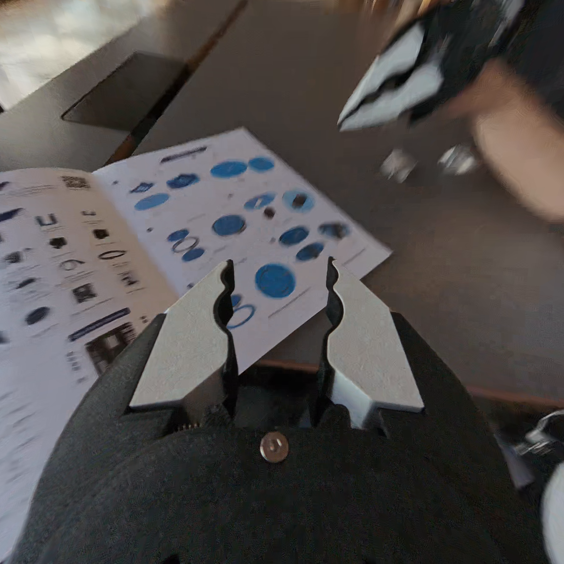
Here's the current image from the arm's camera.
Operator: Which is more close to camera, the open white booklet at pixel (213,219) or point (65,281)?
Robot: Point (65,281).
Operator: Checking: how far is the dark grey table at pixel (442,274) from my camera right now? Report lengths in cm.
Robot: 26.1 centimetres.
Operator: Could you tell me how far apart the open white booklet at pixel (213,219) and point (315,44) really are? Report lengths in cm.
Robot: 61.4 centimetres.
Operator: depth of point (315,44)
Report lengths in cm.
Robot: 57.3 centimetres.
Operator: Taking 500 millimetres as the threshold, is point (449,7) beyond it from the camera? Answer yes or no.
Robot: No.
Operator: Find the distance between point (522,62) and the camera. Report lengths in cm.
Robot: 57.3 centimetres.
